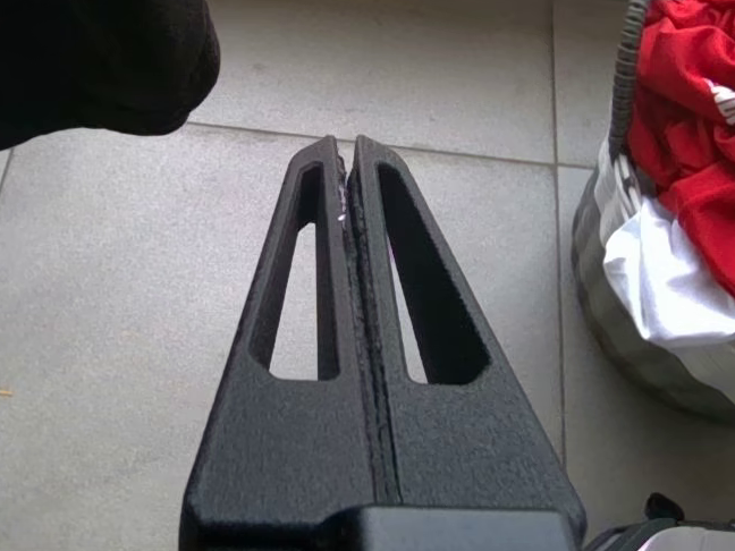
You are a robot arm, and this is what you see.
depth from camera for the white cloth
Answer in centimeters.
39.1 centimeters
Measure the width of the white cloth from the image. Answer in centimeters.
4.7 centimeters
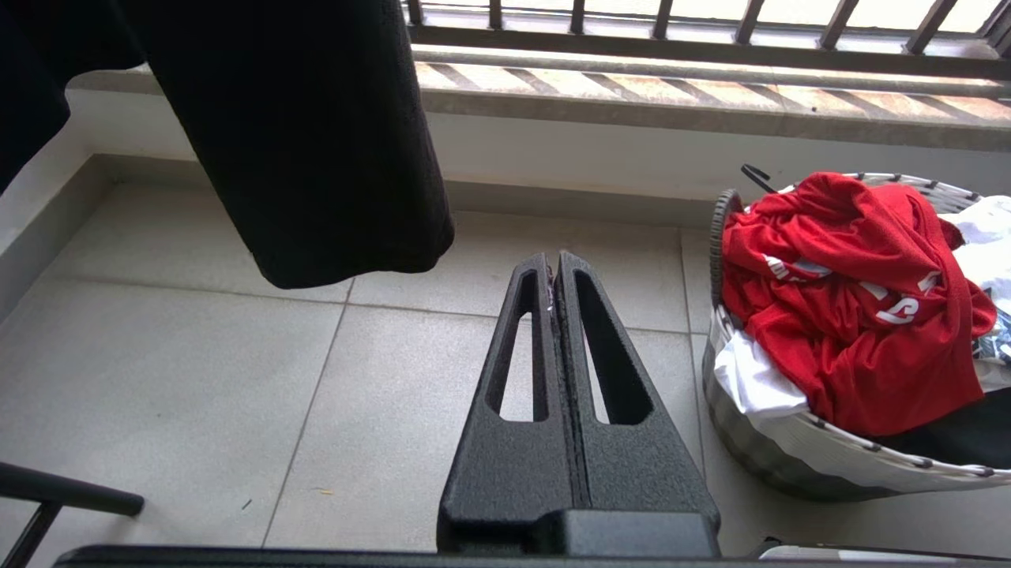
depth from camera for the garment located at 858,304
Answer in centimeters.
42.0 centimeters
